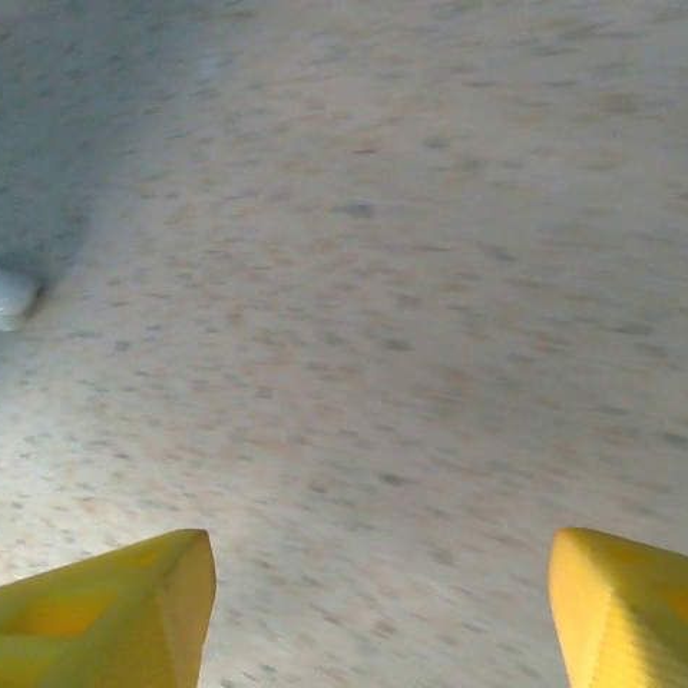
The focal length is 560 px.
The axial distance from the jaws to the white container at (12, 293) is 12 centimetres.
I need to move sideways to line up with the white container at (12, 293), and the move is 13 centimetres to the left.
